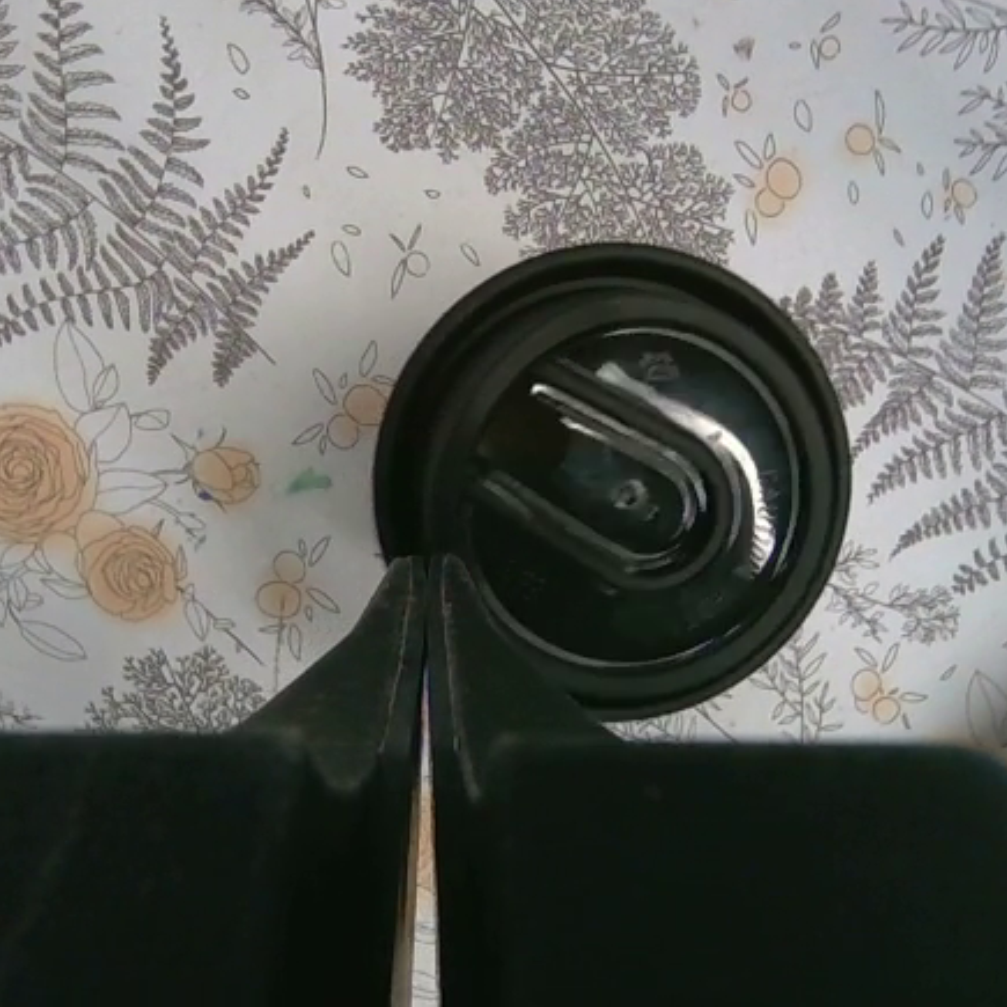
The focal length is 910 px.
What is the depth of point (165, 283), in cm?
25.0
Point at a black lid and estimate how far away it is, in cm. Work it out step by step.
Position in the image: (616, 434)
Edges: (439, 323), (812, 605)
Size in pixels = √((812 - 439)² + (605 - 323)²) = 468 px
Real size ≈ 8.5 cm
Distance = focal length · real size / size in pixels = 910 · 8.5 / 468 = 16.5 cm
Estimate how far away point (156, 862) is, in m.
0.03
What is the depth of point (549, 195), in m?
0.25
